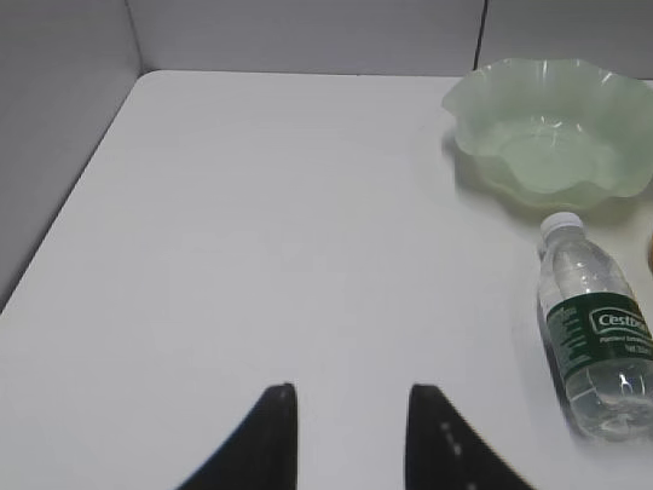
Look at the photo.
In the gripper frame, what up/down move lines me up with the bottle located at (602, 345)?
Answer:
Down 97 millimeters.
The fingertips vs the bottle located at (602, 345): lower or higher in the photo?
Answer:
Lower.
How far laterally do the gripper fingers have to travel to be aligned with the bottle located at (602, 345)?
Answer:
Right 156 millimeters.
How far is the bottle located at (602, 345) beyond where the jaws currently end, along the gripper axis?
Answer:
223 millimeters.
